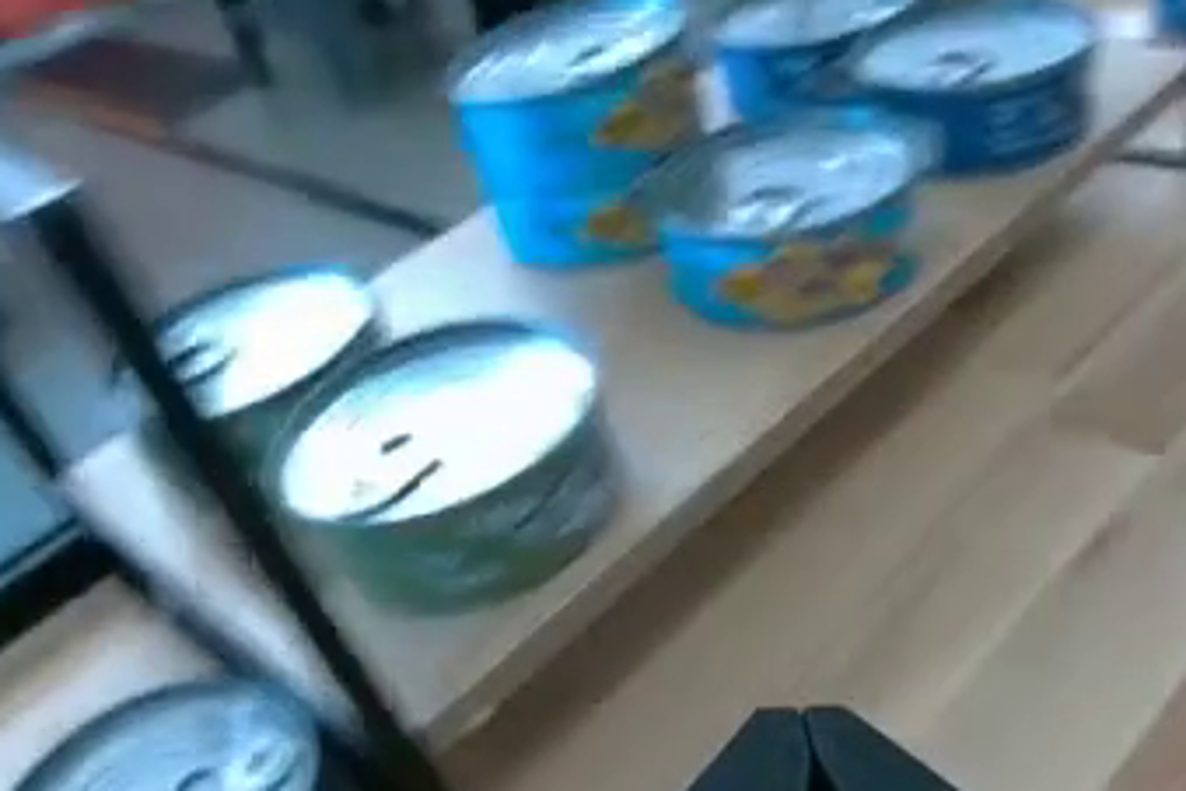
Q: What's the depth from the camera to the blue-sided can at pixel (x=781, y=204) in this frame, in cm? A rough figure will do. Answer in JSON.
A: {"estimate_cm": 34}
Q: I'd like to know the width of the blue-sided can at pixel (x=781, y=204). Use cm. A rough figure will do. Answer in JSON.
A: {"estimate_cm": 8}
